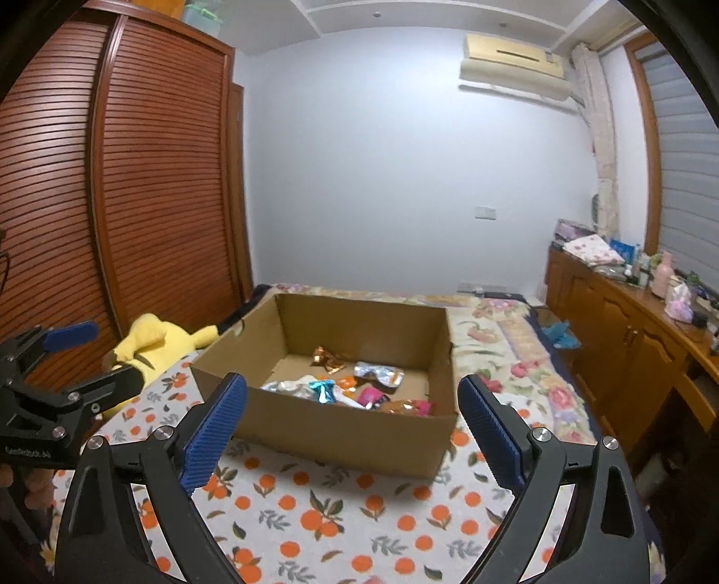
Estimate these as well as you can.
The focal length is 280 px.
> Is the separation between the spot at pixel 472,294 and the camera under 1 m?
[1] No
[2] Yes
[1] No
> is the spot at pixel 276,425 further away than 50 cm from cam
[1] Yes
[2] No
[2] No
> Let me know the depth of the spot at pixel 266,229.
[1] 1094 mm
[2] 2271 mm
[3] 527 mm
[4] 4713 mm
[2] 2271 mm
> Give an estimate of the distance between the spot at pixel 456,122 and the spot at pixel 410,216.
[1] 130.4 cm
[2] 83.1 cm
[2] 83.1 cm
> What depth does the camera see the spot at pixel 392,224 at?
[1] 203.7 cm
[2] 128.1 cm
[1] 203.7 cm
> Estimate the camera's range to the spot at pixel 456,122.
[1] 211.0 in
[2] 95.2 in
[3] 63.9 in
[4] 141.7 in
[3] 63.9 in
